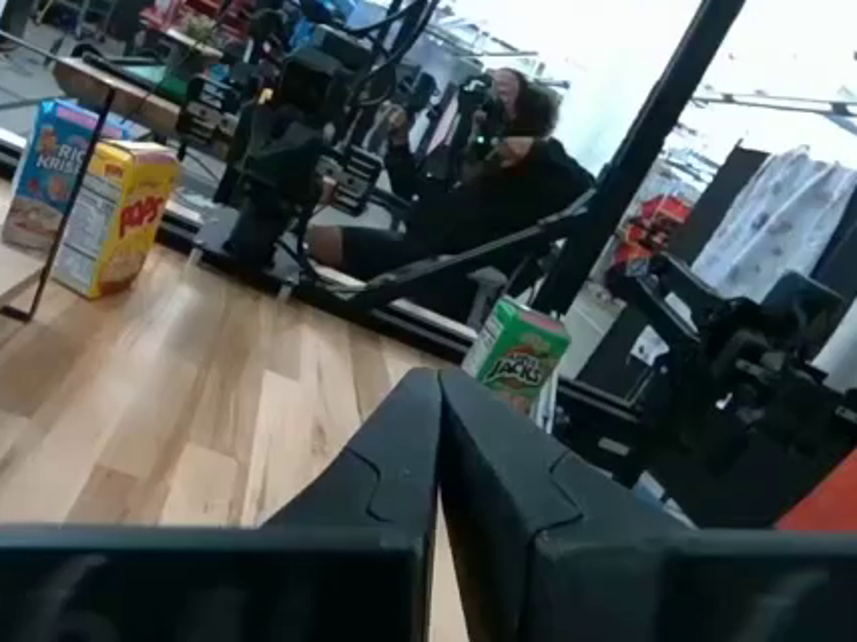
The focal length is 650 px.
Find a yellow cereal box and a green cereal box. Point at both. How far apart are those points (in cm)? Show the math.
Yellow cereal box: at (109, 237), depth ≈ 53.1 cm
Green cereal box: at (520, 348), depth ≈ 66.9 cm
Offset in the image plane ≈ 38.0 cm
Depth offset = 66.9 − 53.1 = 13.8 cm
Total distance = √(offset in the image plane² + depth offset²) = √(38.0² + 13.8²) = 40.4 cm
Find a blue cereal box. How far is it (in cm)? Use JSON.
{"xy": [65, 121], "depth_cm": 54.1}
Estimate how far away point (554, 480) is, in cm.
6.7
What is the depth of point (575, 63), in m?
4.59
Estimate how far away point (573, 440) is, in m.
0.88
